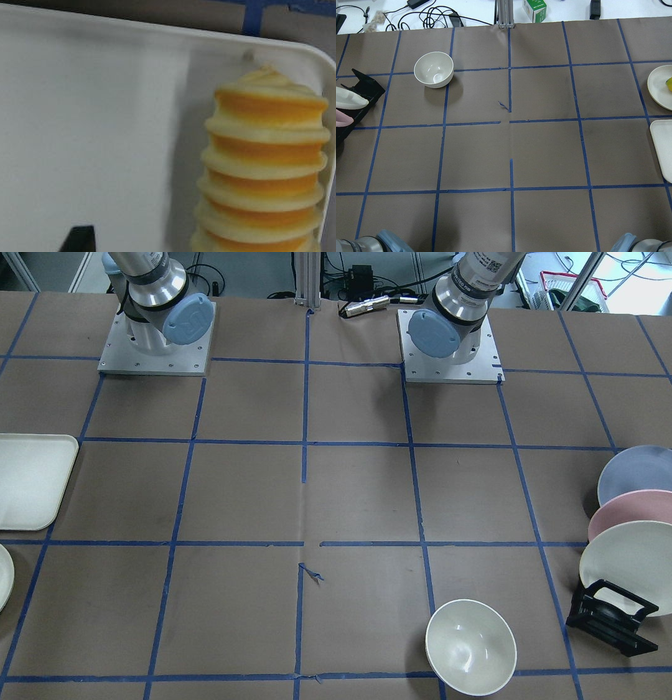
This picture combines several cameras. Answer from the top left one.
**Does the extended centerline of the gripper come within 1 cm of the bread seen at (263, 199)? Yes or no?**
no

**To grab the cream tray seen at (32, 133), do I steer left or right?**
Left, as far as I can tell.

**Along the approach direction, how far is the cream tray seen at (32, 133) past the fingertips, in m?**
The cream tray seen at (32, 133): 0.070 m.

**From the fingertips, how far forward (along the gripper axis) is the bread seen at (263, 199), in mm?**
That'd be 44 mm.

